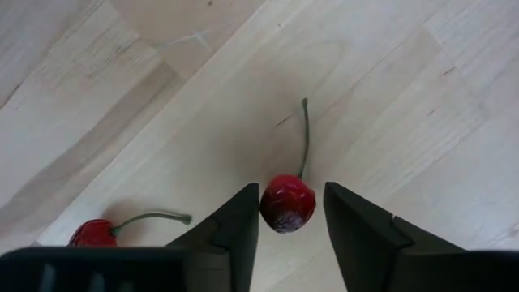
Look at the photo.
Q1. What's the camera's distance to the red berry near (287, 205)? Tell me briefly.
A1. The camera is 9.2 centimetres from the red berry near (287, 205).

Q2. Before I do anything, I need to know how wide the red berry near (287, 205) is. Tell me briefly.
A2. Around 1.9 centimetres, I'd say.

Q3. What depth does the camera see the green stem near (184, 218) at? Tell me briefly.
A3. About 10.4 centimetres.

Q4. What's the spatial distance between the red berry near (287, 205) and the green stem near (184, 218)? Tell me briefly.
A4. That's roughly 4.2 centimetres.

